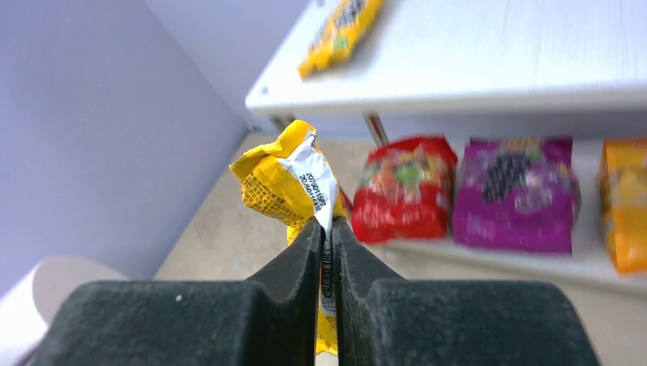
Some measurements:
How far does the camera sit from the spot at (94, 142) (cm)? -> About 67.8 centimeters
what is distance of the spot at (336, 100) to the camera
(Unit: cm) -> About 28.3 centimeters
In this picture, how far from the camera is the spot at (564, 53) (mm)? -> About 210 millimeters
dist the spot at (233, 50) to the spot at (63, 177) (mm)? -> About 429 millimeters
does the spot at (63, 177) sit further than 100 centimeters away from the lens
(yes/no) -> No
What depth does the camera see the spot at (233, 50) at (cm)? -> About 73.1 centimeters
